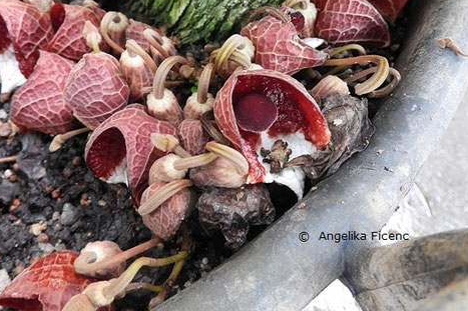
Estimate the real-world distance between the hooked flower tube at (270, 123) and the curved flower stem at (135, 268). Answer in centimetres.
6.4 cm
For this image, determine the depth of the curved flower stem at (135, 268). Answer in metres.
0.260 m
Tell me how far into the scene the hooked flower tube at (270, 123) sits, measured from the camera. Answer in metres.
0.263 m
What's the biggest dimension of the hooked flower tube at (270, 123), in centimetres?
4.5 cm
